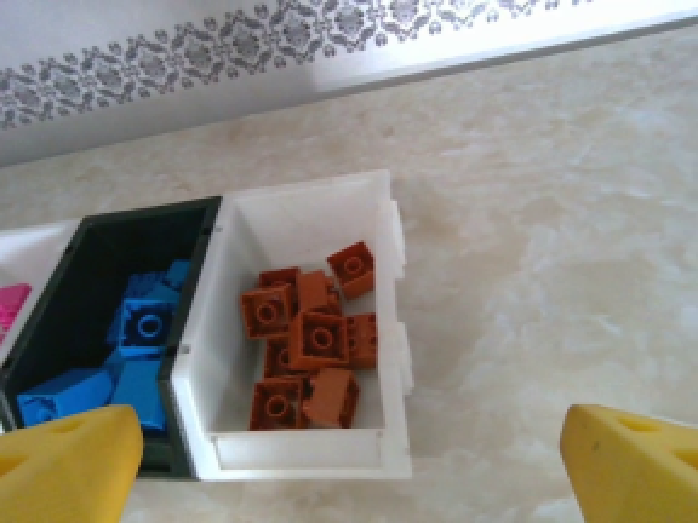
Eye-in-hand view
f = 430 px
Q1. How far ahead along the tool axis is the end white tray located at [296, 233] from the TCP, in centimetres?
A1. 23.5 cm.

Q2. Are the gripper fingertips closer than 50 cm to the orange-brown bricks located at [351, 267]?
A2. Yep.

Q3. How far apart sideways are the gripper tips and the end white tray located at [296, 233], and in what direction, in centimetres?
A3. Left 4.0 cm.

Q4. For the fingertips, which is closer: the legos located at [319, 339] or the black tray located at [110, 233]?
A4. The legos.

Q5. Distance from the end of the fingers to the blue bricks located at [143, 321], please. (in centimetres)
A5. 21.5 cm.

